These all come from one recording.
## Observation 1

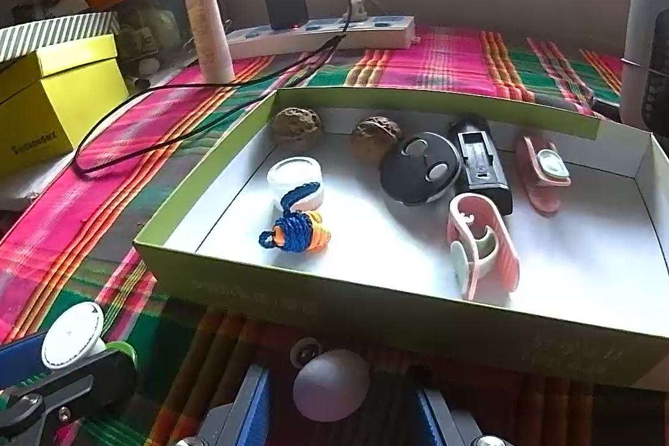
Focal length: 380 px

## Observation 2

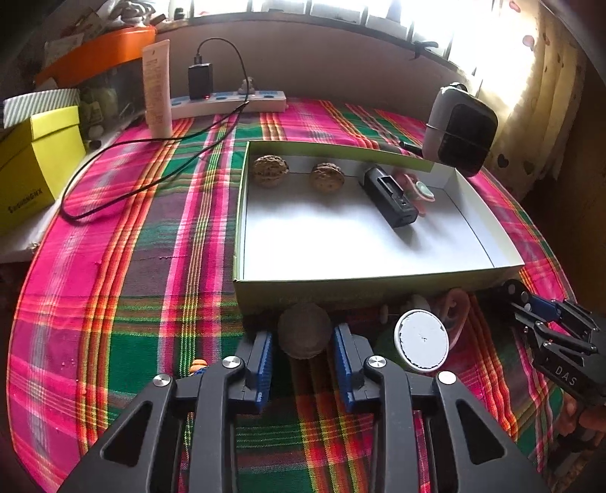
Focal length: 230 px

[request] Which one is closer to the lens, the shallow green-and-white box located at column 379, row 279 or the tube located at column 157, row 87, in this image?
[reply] the shallow green-and-white box
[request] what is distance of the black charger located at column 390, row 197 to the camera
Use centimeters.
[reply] 18.5cm
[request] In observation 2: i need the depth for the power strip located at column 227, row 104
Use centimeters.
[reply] 31.1cm
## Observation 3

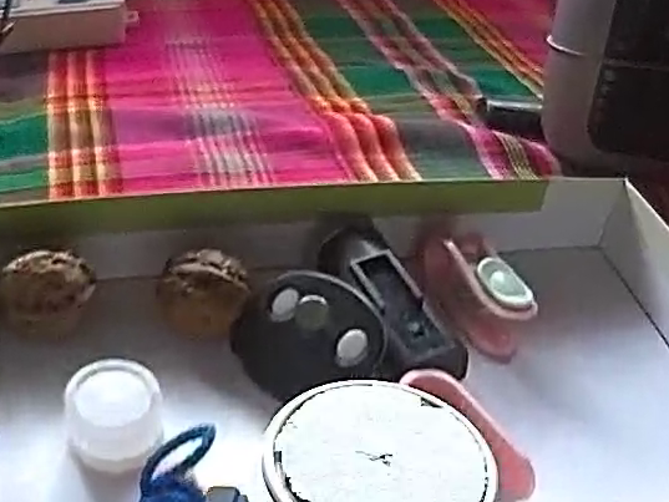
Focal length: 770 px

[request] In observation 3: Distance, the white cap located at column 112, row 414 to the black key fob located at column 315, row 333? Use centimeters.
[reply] 6.4cm
